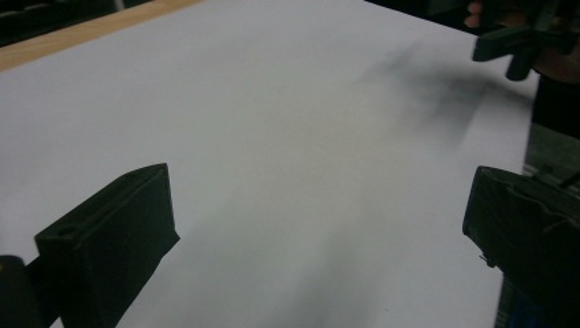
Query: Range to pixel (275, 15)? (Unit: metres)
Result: Its depth is about 0.48 m.
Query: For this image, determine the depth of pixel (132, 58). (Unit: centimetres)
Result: Roughly 36 cm.
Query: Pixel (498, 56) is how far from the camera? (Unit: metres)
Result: Depth: 0.26 m.
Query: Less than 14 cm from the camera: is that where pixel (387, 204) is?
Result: no
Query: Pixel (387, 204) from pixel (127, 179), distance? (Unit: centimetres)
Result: It comes to 21 cm.
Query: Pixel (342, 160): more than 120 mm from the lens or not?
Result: yes
